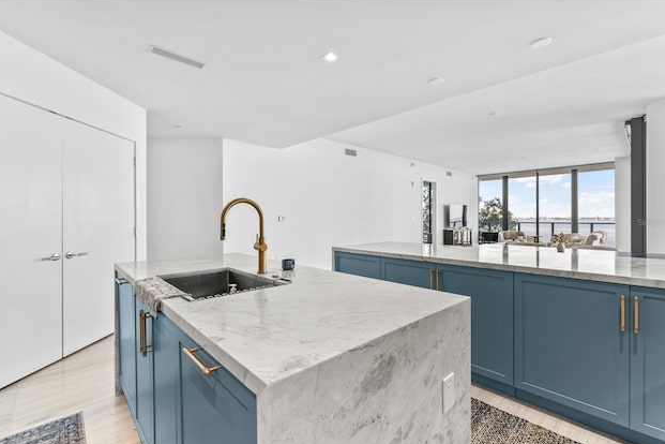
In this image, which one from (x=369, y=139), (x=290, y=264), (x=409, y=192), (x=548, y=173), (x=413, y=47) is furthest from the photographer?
(x=548, y=173)

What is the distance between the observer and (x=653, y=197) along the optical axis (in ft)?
12.9

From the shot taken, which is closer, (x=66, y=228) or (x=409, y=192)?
(x=66, y=228)

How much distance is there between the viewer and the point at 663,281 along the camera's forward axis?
157 centimetres

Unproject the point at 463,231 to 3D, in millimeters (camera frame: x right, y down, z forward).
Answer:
(3869, 270, 9664)

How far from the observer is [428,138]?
20.4 ft

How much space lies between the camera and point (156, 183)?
195 inches

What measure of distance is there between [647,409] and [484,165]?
854 centimetres

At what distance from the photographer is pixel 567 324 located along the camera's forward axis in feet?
6.24

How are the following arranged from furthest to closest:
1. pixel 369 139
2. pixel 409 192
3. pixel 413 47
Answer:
1. pixel 409 192
2. pixel 369 139
3. pixel 413 47

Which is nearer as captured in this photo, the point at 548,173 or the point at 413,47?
the point at 413,47

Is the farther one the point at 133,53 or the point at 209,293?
the point at 133,53

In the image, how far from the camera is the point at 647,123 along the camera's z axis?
4.21m

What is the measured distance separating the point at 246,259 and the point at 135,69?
6.08ft

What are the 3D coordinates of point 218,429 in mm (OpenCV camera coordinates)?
(-308, 563, 889)

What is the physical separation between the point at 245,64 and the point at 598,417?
3333 mm

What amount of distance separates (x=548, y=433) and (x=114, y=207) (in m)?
4.03

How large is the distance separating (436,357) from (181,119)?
4091mm

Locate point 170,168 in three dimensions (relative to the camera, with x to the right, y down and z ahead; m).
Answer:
(-2.49, -0.82, 5.04)

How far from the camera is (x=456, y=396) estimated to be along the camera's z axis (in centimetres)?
122

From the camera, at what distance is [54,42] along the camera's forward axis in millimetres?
2352

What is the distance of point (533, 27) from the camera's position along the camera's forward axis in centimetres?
216

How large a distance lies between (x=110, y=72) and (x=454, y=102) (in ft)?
12.3
